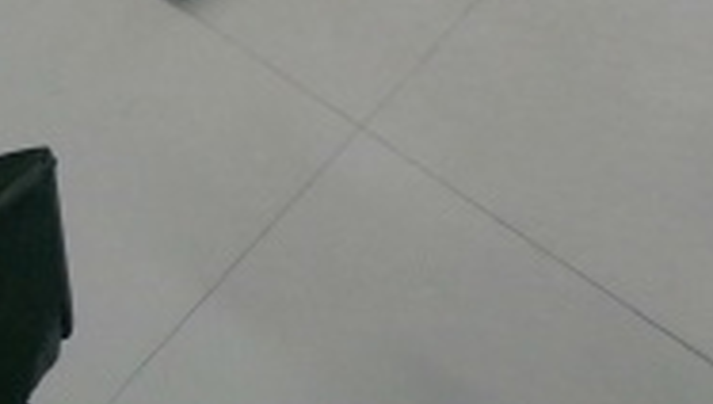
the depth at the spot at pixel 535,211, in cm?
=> I'd say 19 centimetres.
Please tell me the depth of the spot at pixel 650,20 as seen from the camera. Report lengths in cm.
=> I'd say 21 centimetres.
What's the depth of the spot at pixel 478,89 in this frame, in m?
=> Somewhere near 0.21 metres.
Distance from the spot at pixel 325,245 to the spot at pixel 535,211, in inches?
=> It's about 2 inches.
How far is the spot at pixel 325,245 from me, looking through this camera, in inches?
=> About 8 inches.
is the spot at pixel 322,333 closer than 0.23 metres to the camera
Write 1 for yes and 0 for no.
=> 1
